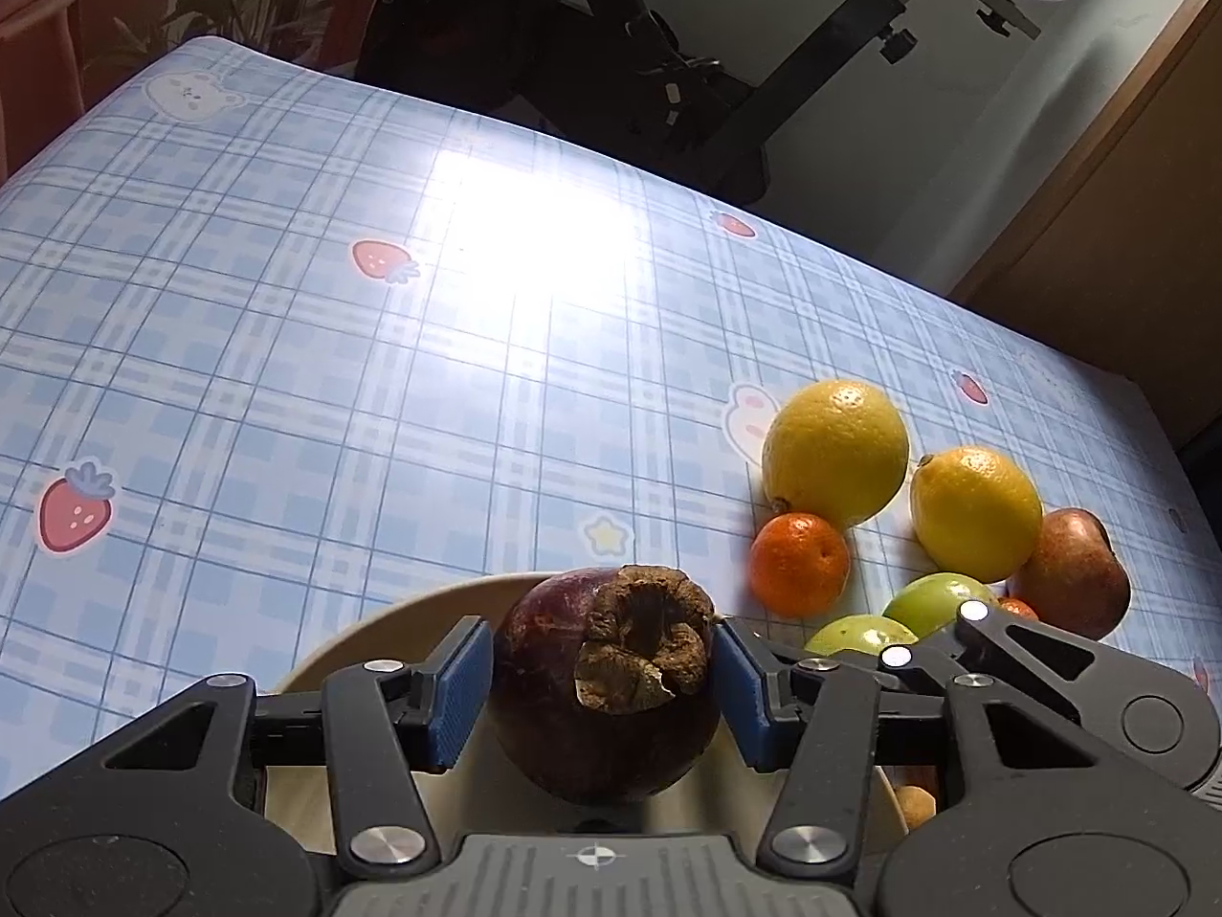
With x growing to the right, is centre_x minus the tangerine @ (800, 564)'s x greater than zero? no
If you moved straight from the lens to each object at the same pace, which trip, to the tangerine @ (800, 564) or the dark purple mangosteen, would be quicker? the dark purple mangosteen
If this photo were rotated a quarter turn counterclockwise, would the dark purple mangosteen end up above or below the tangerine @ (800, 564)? below
